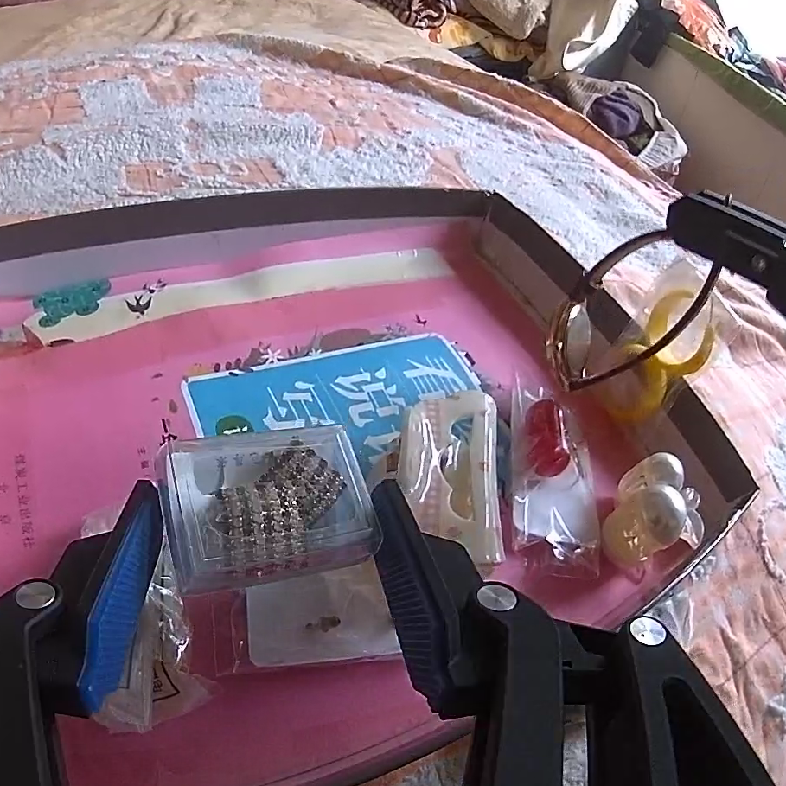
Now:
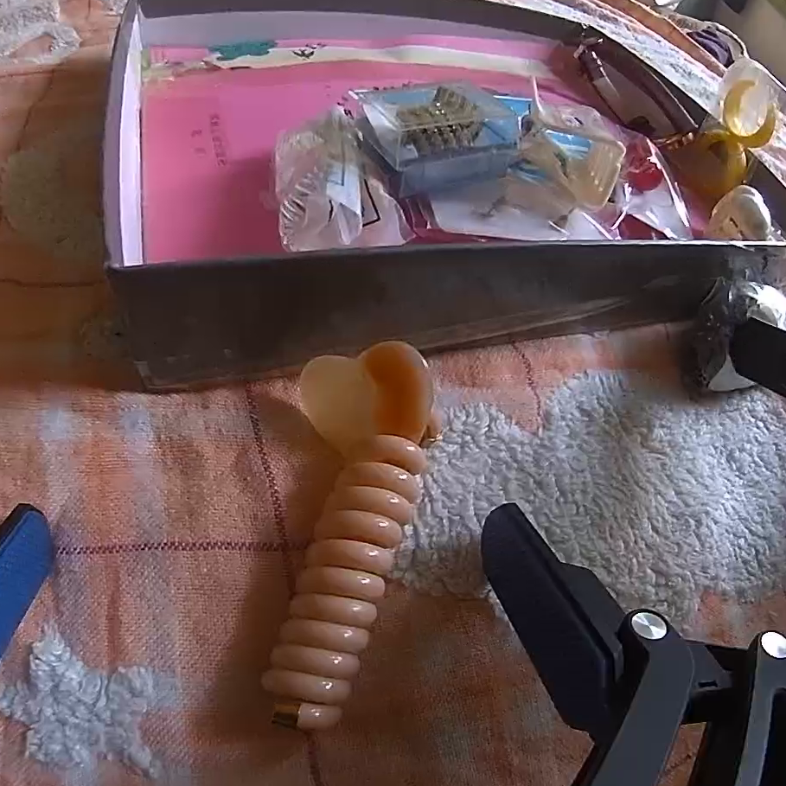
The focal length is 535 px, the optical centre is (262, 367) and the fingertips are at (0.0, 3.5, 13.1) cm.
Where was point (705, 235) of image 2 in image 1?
[606, 525]
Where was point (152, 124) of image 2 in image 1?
out of view
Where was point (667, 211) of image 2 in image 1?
[568, 493]
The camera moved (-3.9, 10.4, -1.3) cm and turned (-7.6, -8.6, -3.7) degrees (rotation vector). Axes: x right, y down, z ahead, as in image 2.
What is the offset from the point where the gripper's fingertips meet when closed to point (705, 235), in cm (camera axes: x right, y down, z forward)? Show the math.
Same point in image 1: (606, 525)
Lens distortion: too large to triangulate
Estimated depth: about 16.1 cm
Right of the camera: about 18.6 cm
Down from the camera: about -5.5 cm
Offset = (right, down, depth) - fingertips = (18.6, -5.5, 16.1) - (0.0, 3.5, 13.1) = (18.6, -9.0, 3.0) cm
Between the fingers? no
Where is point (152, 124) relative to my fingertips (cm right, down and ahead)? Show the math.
Same point in image 1: out of view, so can't triangulate
Estimated depth: about 19.7 cm
Right of the camera: about -4.4 cm
Down from the camera: about -9.8 cm
Offset = (right, down, depth) - fingertips = (-4.4, -9.8, 19.7) - (0.0, 3.5, 13.1) = (-4.4, -13.3, 6.6) cm
Between the fingers? no
